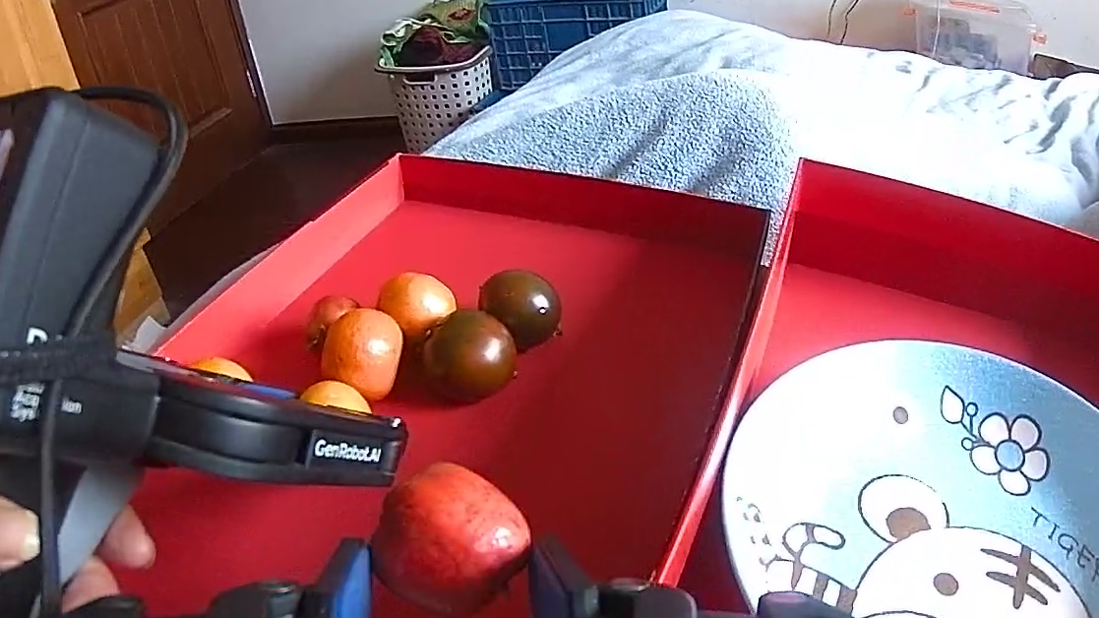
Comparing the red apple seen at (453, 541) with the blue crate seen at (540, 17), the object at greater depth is the blue crate.
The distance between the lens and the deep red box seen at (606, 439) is 29.0 centimeters.
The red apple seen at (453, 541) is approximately 2.9 centimeters in width.
